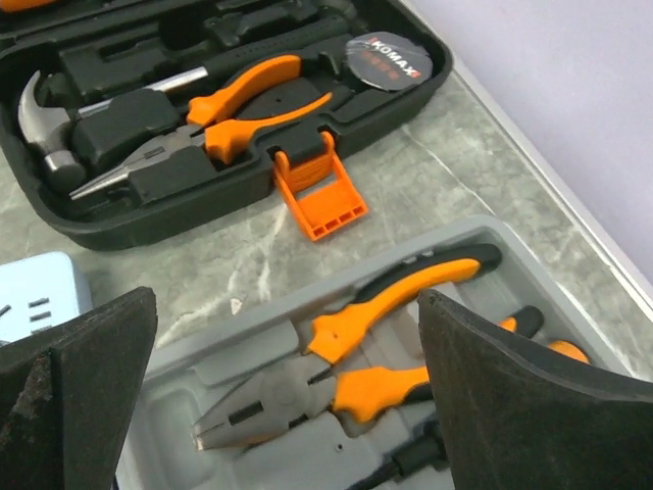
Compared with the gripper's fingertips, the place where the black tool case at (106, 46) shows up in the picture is higher.
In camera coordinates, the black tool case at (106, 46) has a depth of 263 millimetres.
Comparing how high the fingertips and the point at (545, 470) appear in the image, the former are higher.
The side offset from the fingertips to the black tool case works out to 113 millimetres left.
